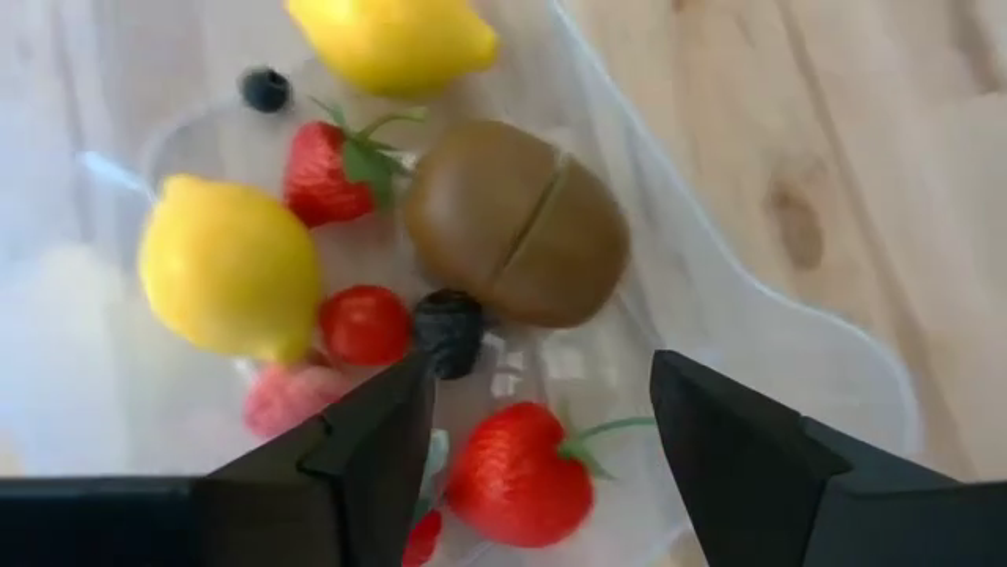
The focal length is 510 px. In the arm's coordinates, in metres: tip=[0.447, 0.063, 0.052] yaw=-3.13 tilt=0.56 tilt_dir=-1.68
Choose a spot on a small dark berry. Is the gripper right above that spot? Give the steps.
Small dark berry: pixel (452, 333)
Going straight down, the gripper lands at: (525, 383)
Offset right in the image ≈ -0.023 m
Offset up in the image ≈ 0.014 m
Image right, in the arm's axes = (cos(yaw), sin(yaw)) = (cos(-3.13), sin(-3.13)) = (-1.000, -0.012)
Image up, in the arm's axes = (-sin(yaw), cos(yaw)) = (0.012, -1.000)
Move = offset right × image right + offset up × image up = -0.023 × (-1.000, -0.012) + 0.014 × (0.012, -1.000) = (0.023, -0.014) m
Target = tip + move = (0.447, 0.063) + (0.023, -0.014) = (0.470, 0.049) m
Length of the move = √(0.023² + (-0.014)²) = 0.027 m
Lined up (within 0.02 m)? 0.027 ≥ 0.02, so no
